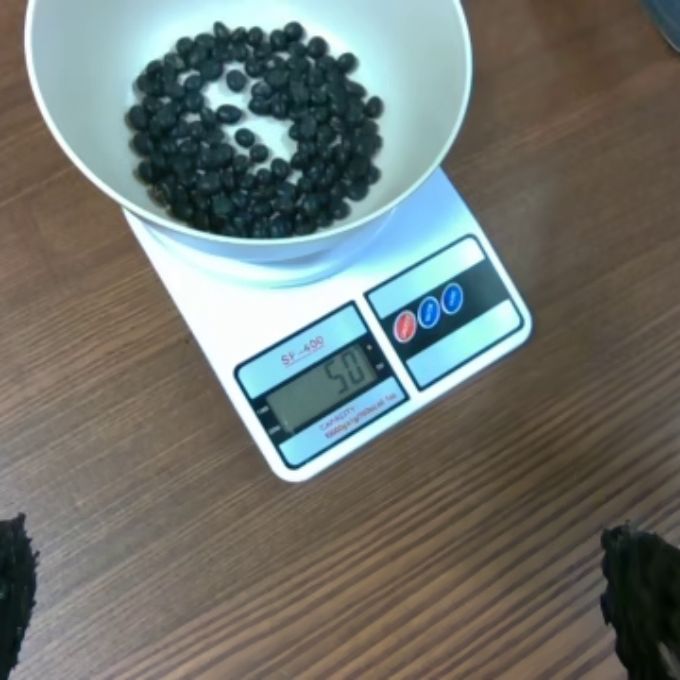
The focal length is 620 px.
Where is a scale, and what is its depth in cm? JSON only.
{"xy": [344, 333], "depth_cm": 29.5}
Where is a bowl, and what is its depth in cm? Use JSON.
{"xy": [93, 38], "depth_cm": 25.5}
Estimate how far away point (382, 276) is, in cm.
30.2
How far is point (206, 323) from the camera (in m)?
0.286
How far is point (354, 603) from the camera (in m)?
0.291
